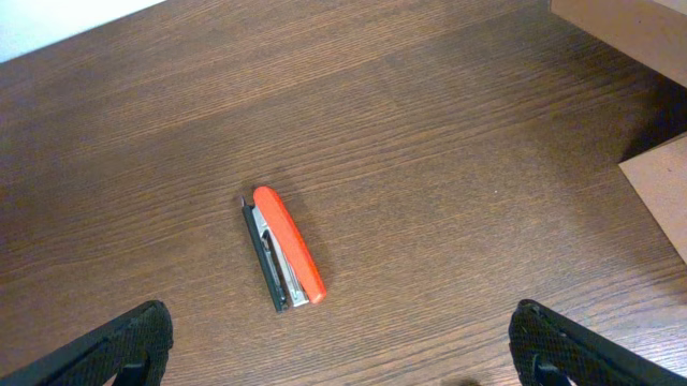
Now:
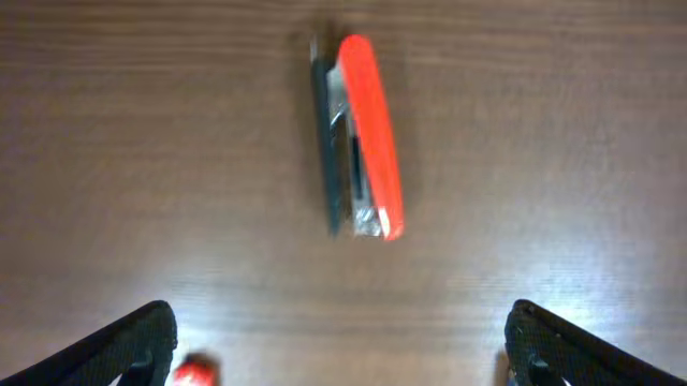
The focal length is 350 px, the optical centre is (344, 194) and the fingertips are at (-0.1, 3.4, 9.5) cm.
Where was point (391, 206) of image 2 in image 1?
[309, 278]
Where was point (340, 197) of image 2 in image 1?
[279, 285]
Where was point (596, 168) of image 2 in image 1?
[440, 217]
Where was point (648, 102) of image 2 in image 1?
[449, 168]
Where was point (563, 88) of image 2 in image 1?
[394, 176]
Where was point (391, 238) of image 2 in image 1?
[317, 300]
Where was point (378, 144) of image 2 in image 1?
[289, 240]
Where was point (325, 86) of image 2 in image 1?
[253, 218]
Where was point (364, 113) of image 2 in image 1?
[273, 224]
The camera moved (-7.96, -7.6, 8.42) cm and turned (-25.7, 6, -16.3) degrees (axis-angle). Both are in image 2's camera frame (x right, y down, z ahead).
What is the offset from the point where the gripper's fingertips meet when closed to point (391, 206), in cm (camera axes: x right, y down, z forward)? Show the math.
Same point in image 1: (309, 278)
Lens distortion: small
With the camera's turn undone = (309, 278) rotated by (25.7, -6, 16.3) degrees = (271, 101)
Disparity in x = 271 - 391 = -120 px
Pixels from centre = 271 - 344 = -73 px
Depth = (focal length · move right - pixels from centre · move ahead) / disparity = (350 · (-7.96) - (-73) · 8.42) / (-120) = (-2786 - (-614.66)) / (-120) = -2171.34 / (-120) = 18.1 cm
Right of the camera = (x - centre x) · depth / focal length = (391 - 344) · 18.1 / 350 = 2.4 cm
Down from the camera = (y - centre y) · depth / focal length = (206 - 194) · 18.1 / 350 = 0.6 cm
Offset = (right, down, depth) - fingertips = (2.4, 0.6, 18.1) - (-0.1, 3.4, 9.5) = (2.5, -2.8, 8.6) cm
Between the fingers? no
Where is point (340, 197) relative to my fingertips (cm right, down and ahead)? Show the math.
Same point in image 1: (279, 285)
Lens distortion: small
With the camera's turn undone = (279, 285) rotated by (25.7, -6, 16.3) degrees = (239, 99)
Disparity in x = 239 - 340 = -101 px
Pixels from centre = 239 - 344 = -105 px
Depth = (focal length · move right - pixels from centre · move ahead) / disparity = (350 · (-7.96) - (-105) · 8.42) / (-101) = (-2786 - (-884.1)) / (-101) = -1901.9 / (-101) = 18.8 cm
Right of the camera = (x - centre x) · depth / focal length = (340 - 344) · 18.8 / 350 = -0.2 cm
Down from the camera = (y - centre y) · depth / focal length = (197 - 194) · 18.8 / 350 = 0.2 cm
Offset = (right, down, depth) - fingertips = (-0.2, 0.2, 18.8) - (-0.1, 3.4, 9.5) = (-0.1, -3.2, 9.3) cm
Between the fingers? no
